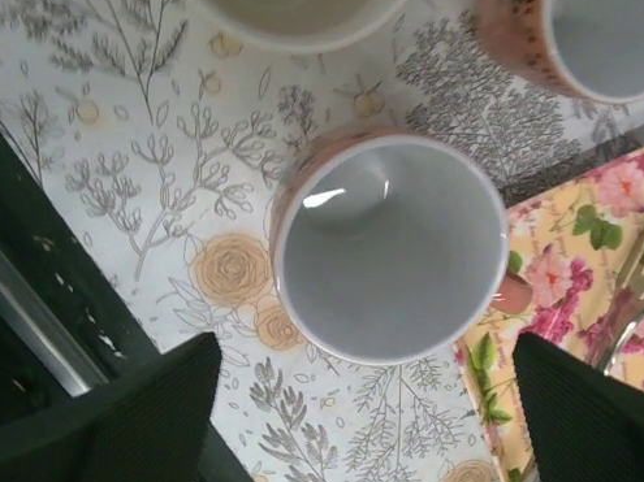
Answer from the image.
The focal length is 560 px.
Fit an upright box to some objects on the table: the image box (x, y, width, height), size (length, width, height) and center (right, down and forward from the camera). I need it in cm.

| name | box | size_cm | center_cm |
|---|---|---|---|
| white mug | [269, 127, 263, 238] | [10.0, 8.0, 10.5] | [2.8, -1.3, 23.3] |

